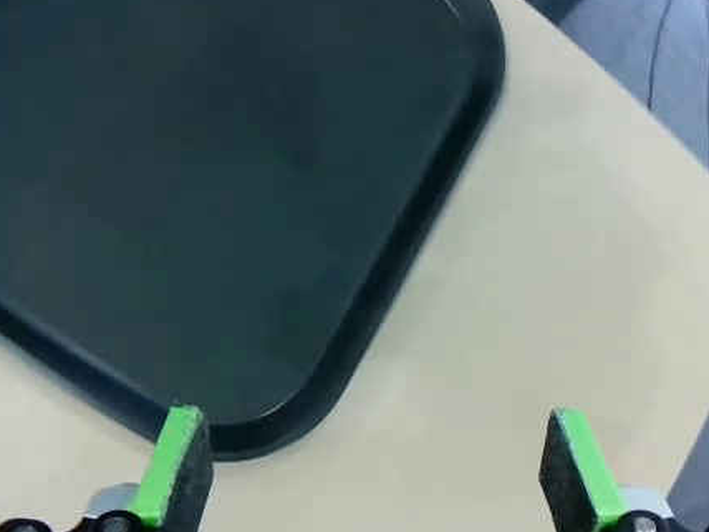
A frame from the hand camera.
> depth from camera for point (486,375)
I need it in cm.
around 28.8 centimeters
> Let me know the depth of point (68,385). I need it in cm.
around 22.9 centimeters
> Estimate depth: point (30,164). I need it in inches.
around 9.2 inches
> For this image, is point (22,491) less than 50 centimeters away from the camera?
yes
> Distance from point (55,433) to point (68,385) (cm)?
around 3.1 centimeters
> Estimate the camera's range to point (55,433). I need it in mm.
around 240 millimeters
